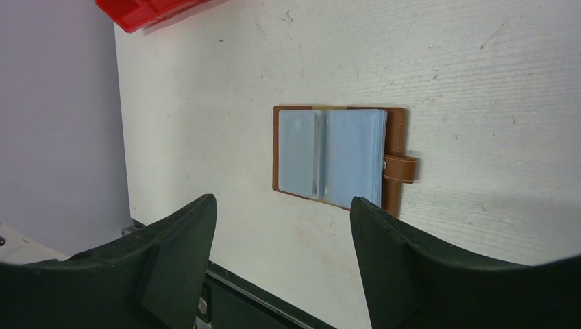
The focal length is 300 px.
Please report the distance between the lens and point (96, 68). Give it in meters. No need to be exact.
0.68 m
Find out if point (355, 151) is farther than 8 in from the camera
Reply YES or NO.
YES
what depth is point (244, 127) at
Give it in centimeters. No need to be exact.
40 cm
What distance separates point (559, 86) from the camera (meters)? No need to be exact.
0.19 m
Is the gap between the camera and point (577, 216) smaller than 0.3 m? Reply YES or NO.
YES
